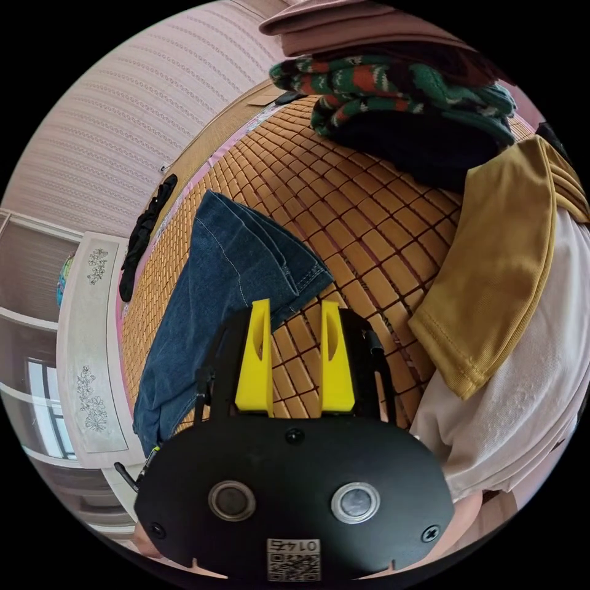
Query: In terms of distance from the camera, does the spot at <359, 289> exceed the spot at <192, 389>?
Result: no
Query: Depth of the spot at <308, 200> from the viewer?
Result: ~0.21 metres
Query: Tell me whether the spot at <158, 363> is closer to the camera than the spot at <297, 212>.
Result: no
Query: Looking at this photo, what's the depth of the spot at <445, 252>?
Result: ~0.12 metres
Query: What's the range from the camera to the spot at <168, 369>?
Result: ~0.30 metres
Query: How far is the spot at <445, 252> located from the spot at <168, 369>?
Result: ~0.49 metres
